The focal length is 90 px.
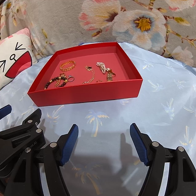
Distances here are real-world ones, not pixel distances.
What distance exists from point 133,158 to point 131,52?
1.102 feet

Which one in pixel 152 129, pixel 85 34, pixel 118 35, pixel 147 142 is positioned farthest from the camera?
pixel 85 34

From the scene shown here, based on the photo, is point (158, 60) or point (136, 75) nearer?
point (136, 75)

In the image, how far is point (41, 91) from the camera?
0.167m

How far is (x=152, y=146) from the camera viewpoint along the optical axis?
64 mm

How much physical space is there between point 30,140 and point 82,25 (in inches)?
17.33

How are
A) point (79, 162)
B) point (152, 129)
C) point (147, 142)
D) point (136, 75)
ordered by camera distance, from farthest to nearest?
point (136, 75) > point (152, 129) > point (79, 162) > point (147, 142)

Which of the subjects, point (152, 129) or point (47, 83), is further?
point (47, 83)

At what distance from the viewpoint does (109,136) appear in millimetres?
141

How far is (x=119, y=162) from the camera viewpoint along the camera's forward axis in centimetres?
10.7

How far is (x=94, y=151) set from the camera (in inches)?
4.85

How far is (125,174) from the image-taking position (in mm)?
93

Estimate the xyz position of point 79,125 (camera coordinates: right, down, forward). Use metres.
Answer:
(-0.034, 0.048, 0.161)

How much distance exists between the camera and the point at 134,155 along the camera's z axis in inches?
4.42

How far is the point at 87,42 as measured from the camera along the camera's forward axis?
39.8 centimetres

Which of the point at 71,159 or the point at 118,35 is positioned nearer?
the point at 71,159

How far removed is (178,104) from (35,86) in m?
0.355

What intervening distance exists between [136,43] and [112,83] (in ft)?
0.959

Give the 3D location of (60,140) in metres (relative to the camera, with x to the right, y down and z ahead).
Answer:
(-0.037, 0.041, 0.080)

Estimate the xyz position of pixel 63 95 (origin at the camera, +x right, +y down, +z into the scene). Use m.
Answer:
(-0.067, -0.006, 0.178)

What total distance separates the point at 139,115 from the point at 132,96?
4.7cm

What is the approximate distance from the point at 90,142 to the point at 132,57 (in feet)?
0.971

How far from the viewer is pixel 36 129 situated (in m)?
0.089
